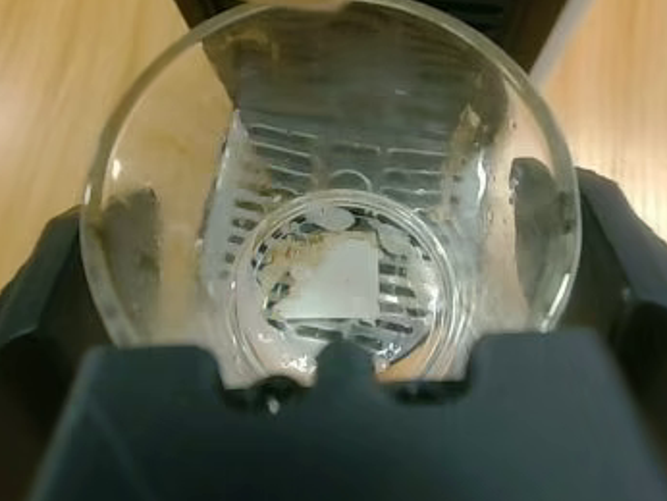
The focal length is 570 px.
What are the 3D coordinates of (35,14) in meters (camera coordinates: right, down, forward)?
(-0.122, -0.097, 0.229)

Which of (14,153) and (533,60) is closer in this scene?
(533,60)

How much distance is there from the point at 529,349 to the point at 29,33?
0.243m

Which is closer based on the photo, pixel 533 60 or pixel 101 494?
pixel 101 494

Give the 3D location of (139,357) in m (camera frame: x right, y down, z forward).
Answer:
(-0.020, 0.011, 0.058)

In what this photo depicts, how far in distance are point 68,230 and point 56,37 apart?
16.4 centimetres

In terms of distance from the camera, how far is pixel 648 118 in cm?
20.5

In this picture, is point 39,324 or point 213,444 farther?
point 39,324

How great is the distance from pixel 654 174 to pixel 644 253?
133 mm

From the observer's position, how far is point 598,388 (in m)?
0.054

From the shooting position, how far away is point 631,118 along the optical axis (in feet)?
0.675

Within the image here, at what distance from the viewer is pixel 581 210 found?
0.327 feet

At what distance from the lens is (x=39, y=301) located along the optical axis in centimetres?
8.7

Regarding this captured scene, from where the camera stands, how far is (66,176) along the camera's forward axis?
0.213 meters

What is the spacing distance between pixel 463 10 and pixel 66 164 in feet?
0.531

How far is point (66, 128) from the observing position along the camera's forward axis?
0.713ft

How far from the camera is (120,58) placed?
0.223 meters

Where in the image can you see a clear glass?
[332,191]
